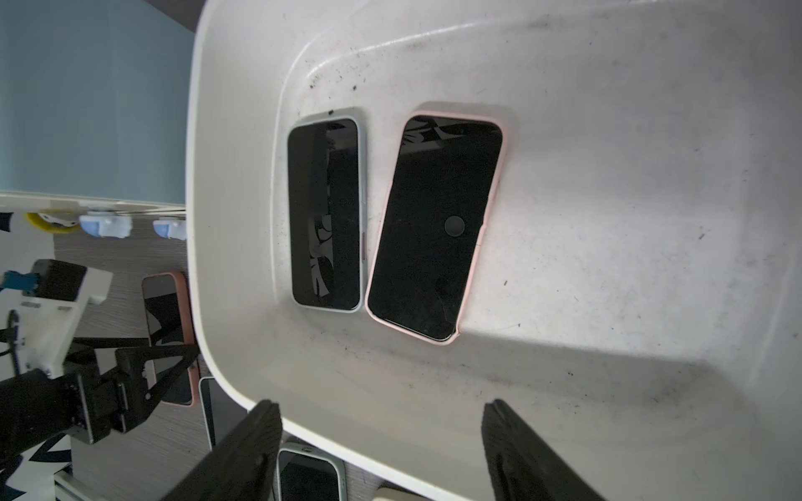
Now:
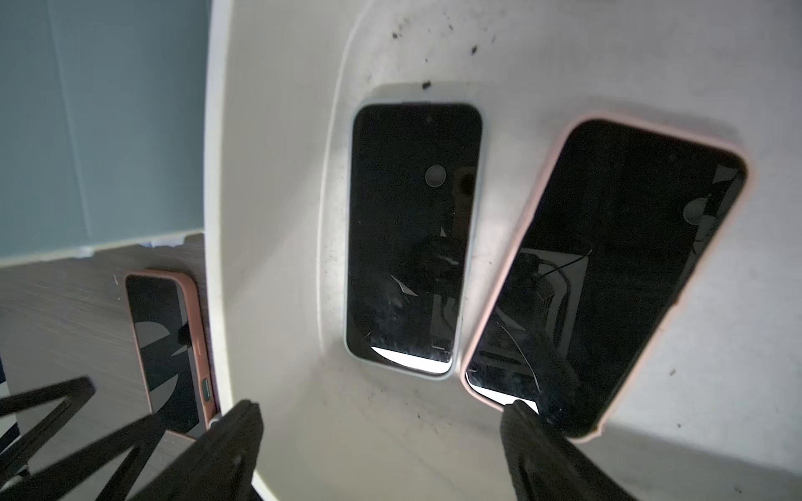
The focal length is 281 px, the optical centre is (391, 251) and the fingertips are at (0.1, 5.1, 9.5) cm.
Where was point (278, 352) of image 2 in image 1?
[237, 291]
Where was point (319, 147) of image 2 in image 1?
[267, 156]
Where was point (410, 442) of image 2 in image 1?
[337, 364]
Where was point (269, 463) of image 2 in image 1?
[233, 372]
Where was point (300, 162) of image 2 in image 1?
[252, 165]
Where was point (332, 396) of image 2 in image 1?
[282, 334]
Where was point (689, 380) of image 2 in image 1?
[518, 287]
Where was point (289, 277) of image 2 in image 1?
[247, 240]
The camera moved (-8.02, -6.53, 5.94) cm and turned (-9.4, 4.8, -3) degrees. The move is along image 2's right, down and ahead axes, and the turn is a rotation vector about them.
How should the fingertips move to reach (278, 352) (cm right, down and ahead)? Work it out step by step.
Same point in image 1: (237, 291)
Lens distortion: small
Corrected for the turn = (237, 291) rotated by (9.4, -4.8, 3) degrees = (205, 236)
Parallax in y = 236 - 352 = -116 px
Pixels from centre = 236 - 251 = -15 px
Depth = (focal length * move down - pixels from centre * move ahead) / parallax = (281 * (-6.53) - (-15) * 5.94) / (-116) = (-1834.93 - (-89.1)) / (-116) = -1745.83 / (-116) = 15.1 cm
Right of the camera ~ -6.0 cm
Down from the camera ~ 5.1 cm
From the fingertips = (right, down, depth) - fingertips = (-6.0, 5.1, 15.1) - (0.1, 5.1, 9.5) = (-6.1, 0.0, 5.6) cm
Would the fingertips close on that exact spot? no
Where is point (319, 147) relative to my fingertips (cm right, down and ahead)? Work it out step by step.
Same point in image 1: (267, 156)
Lens distortion: small
Corrected for the turn = (267, 156) rotated by (9.4, -4.8, 3) degrees = (234, 87)
Parallax in x = 234 - 319 = -85 px
Pixels from centre = 234 - 391 = -157 px
Depth = (focal length * move right - pixels from centre * move ahead) / parallax = (281 * (-8.02) - (-157) * 5.94) / (-85) = (-2253.62 - (-932.58)) / (-85) = -1321.04 / (-85) = 15.5 cm
Right of the camera ~ -4.0 cm
Down from the camera ~ -5.3 cm
From the fingertips = (right, down, depth) - fingertips = (-4.0, -5.3, 15.5) - (0.1, 5.1, 9.5) = (-4.1, -10.4, 6.0) cm
Would the fingertips close on that exact spot? no
